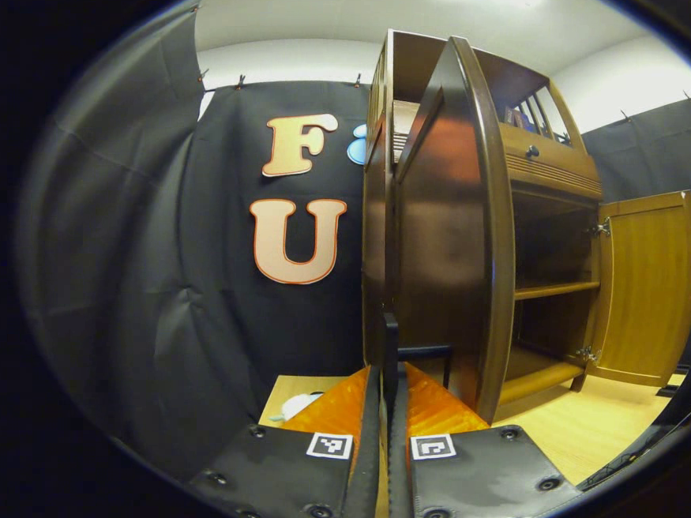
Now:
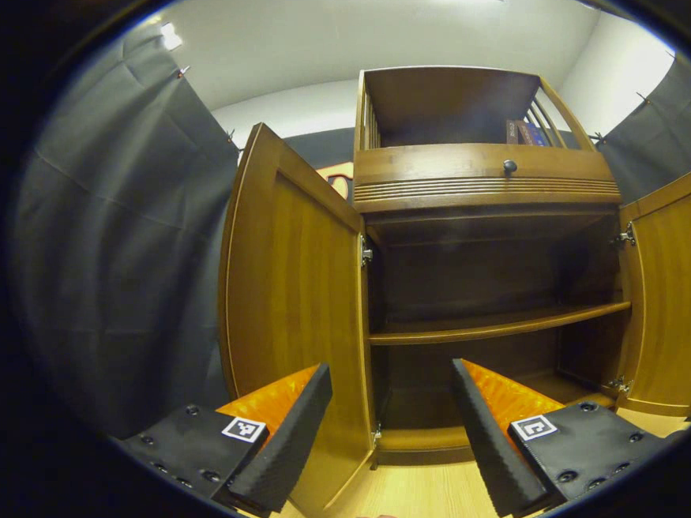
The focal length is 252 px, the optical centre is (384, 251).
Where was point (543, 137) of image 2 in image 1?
[534, 128]
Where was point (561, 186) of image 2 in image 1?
[563, 176]
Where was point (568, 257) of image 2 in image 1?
[537, 238]
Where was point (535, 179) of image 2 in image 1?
[547, 167]
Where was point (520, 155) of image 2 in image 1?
[533, 141]
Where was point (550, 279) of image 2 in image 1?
[516, 255]
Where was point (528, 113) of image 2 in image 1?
[523, 104]
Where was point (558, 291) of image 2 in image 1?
[522, 268]
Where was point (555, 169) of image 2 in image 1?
[560, 161]
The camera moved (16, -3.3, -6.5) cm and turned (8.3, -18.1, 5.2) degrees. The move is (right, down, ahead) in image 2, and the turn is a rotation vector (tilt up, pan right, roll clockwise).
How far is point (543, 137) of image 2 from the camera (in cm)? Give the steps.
In image 1: (534, 128)
Lens distortion: too large to triangulate
Depth ≈ 61.1 cm
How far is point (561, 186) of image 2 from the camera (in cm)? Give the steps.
In image 1: (563, 176)
Lens distortion: too large to triangulate
Depth ≈ 37.9 cm
